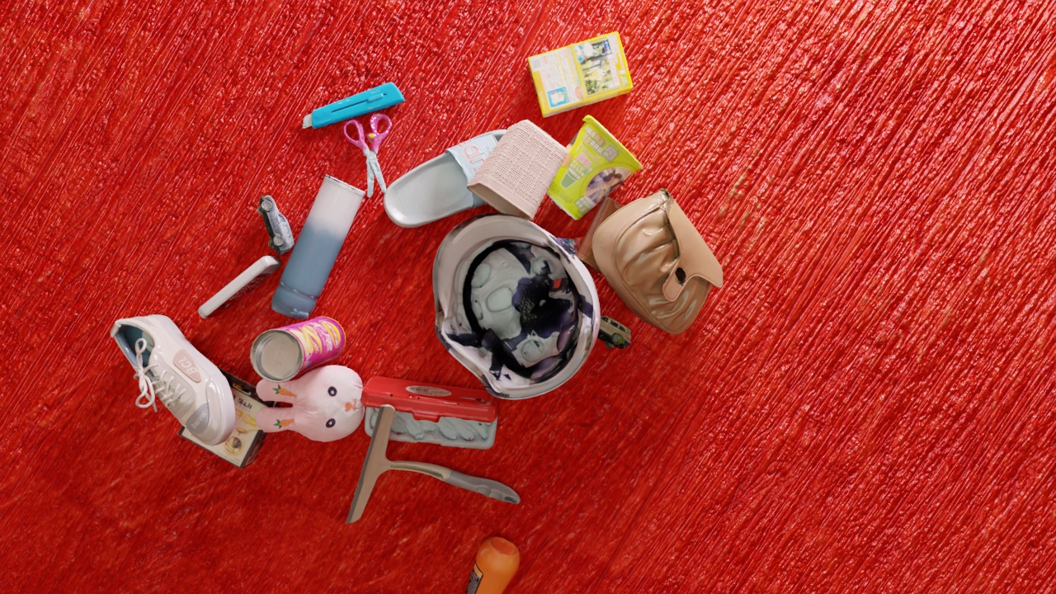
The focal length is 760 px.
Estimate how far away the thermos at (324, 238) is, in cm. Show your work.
Edges: (346, 182), (286, 316)
Physical span parallel to the image plane ≈ 21.8 cm
Span in pixels = √((346 - 286)² + (316 - 182)²) = 147 px
Depth = focal length · physical span / span in pixels = 760 · 21.8 / 147 = 112.7 cm
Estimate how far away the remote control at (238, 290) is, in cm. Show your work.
Edges: (200, 316), (275, 258)
Physical span parallel to the image plane ≈ 14.2 cm
Span in pixels = √((275 - 200)² + (316 - 258)²) = 95 px
Depth = focal length · physical span / span in pixels = 760 · 14.2 / 95 = 113.6 cm
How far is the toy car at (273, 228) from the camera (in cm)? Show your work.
Edges: (265, 195), (285, 252)
Physical span parallel to the image plane ≈ 9.2 cm
Span in pixels = √((285 - 265)² + (252 - 195)²) = 60 px
Depth = focal length · physical span / span in pixels = 760 · 9.2 / 60 = 116.5 cm
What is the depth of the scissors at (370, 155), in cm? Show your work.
Edges: (349, 120), (371, 196)
Physical span parallel to the image plane ≈ 11.8 cm
Span in pixels = √((371 - 349)² + (196 - 120)²) = 79 px
Depth = focal length · physical span / span in pixels = 760 · 11.8 / 79 = 113.5 cm
